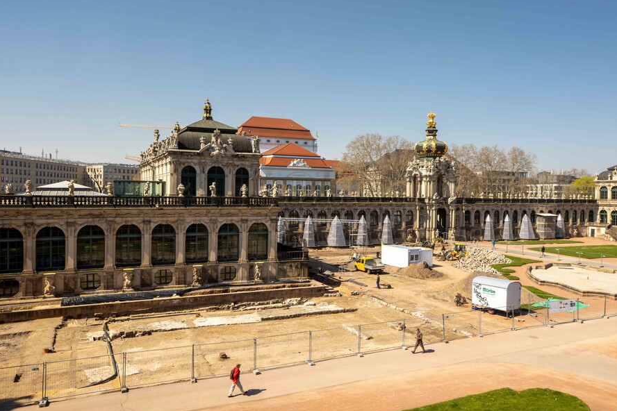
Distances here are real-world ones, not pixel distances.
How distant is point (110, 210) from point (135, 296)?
25.1 feet

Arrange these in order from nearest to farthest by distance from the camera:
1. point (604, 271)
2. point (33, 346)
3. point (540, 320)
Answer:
point (33, 346)
point (540, 320)
point (604, 271)

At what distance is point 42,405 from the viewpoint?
66.6 feet

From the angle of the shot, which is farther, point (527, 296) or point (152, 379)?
point (527, 296)

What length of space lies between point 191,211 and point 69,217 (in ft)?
32.0

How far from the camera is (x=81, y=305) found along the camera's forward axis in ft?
114

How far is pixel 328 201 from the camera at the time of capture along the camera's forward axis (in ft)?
247

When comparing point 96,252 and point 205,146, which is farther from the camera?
point 205,146

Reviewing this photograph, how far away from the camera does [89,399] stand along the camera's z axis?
832 inches

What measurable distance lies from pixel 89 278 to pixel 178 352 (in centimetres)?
1516

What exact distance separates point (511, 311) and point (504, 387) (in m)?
15.9

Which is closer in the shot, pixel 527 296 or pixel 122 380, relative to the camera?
pixel 122 380

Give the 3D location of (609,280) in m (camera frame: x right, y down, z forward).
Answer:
(33.89, 8.43, 51.72)

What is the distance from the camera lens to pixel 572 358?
27.1 metres

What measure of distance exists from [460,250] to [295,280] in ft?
113

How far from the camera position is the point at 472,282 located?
41.3m

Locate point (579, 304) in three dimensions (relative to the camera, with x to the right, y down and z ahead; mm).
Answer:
(21813, 7985, 37003)

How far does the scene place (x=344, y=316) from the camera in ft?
121

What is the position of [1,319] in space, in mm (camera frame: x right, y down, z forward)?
(-21485, 7945, 32845)

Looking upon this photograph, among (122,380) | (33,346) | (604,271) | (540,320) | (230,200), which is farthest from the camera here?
(604,271)

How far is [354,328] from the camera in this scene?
108ft

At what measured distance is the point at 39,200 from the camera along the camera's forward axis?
37.6m

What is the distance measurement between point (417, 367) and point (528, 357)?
7210 millimetres
